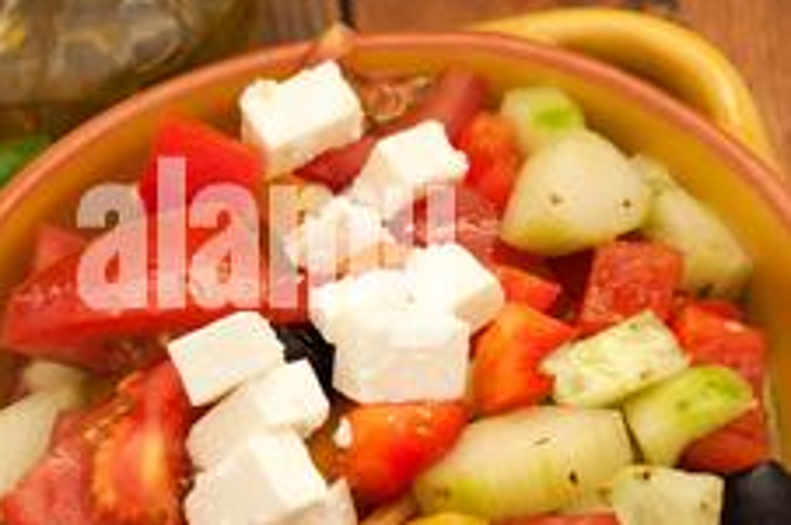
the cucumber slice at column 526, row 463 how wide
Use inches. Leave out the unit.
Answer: 0.7
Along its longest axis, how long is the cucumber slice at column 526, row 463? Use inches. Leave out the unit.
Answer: 1.6
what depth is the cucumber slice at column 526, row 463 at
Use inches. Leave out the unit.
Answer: 25.6
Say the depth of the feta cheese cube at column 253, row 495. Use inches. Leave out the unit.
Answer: 25.0
